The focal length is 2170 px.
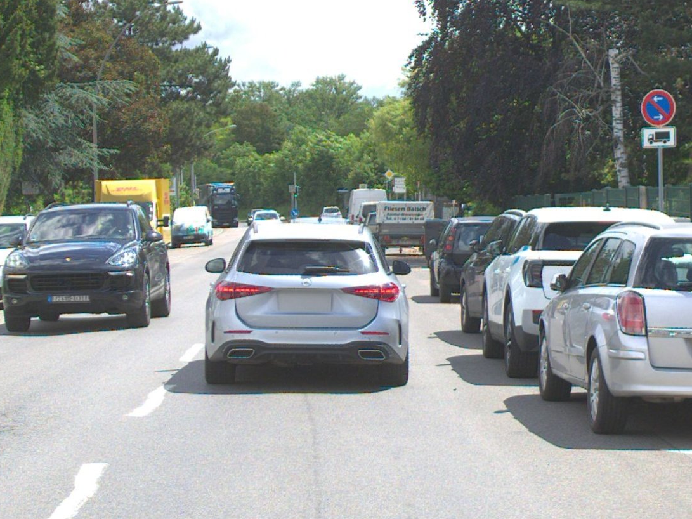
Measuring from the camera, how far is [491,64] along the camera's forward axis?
222 ft

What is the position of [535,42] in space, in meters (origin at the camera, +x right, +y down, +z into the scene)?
(5.78, -6.56, 66.35)

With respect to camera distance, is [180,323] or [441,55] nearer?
[180,323]

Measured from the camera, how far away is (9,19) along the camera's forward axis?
55.2 meters

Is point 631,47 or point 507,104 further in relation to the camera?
point 507,104

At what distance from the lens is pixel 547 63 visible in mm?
63268

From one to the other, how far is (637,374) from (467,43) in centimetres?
5587

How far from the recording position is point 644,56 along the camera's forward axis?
58.7m

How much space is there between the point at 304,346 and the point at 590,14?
4732 centimetres

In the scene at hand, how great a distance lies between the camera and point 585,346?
1660cm

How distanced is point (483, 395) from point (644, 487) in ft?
19.2

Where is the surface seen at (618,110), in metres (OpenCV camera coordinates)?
(7.29, -3.97, 58.11)

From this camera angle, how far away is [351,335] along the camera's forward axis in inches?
708

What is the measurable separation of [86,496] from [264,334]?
648cm

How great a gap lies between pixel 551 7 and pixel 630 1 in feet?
9.15

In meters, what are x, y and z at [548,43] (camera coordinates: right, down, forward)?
(6.26, -6.62, 66.91)

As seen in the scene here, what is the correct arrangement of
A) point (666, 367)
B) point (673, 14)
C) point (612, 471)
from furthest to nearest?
point (673, 14) > point (666, 367) > point (612, 471)

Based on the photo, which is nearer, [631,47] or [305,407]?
[305,407]

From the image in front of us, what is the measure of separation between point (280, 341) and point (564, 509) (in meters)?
6.73

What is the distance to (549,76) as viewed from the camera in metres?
63.1

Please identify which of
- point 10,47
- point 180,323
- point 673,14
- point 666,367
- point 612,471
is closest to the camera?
point 612,471

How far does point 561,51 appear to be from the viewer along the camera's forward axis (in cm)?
6728

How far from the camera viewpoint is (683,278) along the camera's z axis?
50.0ft
